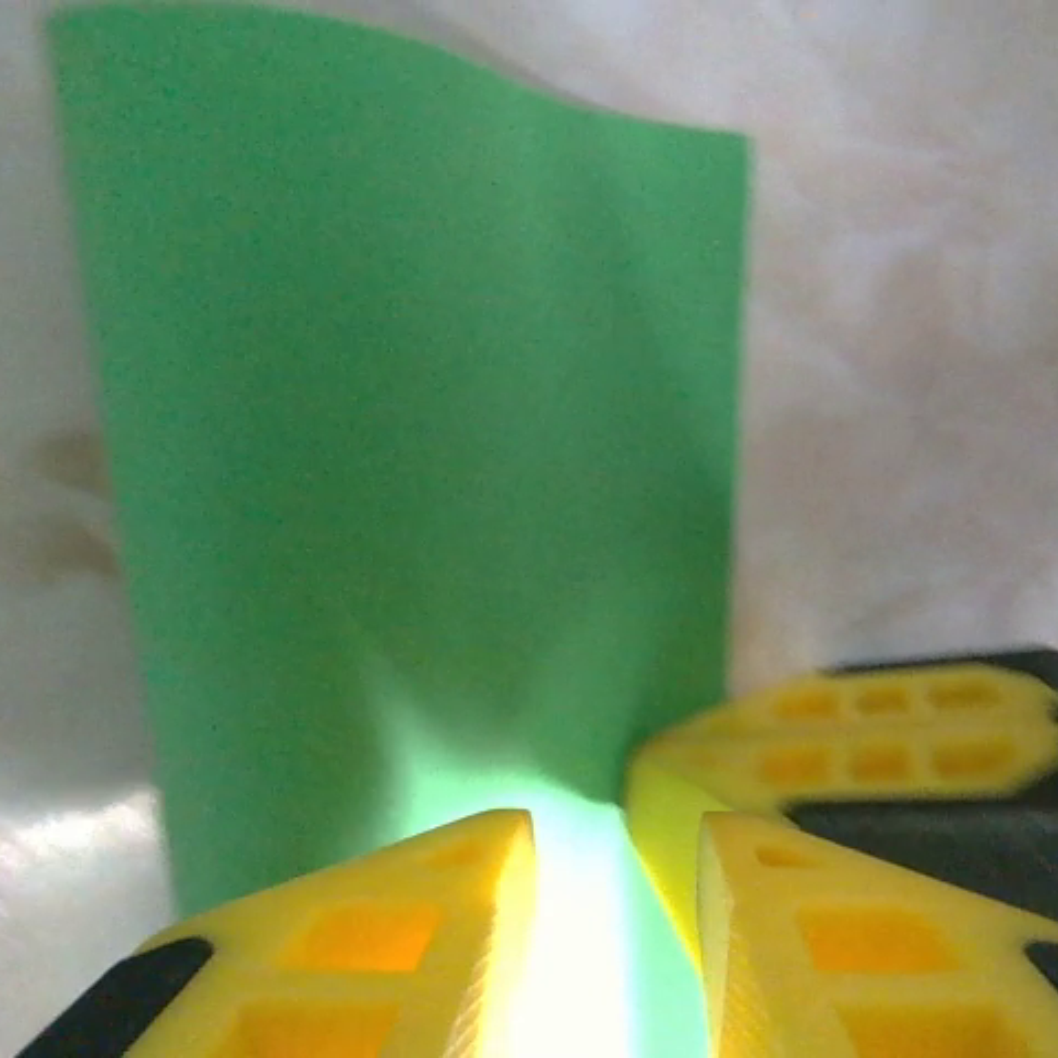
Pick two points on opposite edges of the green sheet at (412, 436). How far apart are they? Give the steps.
True span: about 8.3 cm
Endpoints: (113, 461), (734, 410)
Apparent span = sqrt((734 - 113)^2 + (461 - 410)^2) = 623 px
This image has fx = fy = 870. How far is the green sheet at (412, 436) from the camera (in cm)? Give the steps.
Distance from the camera = focal length * true span / apparent span = 870 * 8.3 / 623 = 11.6 cm
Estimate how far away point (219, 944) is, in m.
0.06
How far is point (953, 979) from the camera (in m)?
0.06
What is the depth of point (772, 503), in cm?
14.2
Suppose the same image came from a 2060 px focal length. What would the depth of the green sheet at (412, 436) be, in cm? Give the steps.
Distance from the camera = focal length * true span / apparent span = 2060 * 8.3 / 623 = 27.4 cm
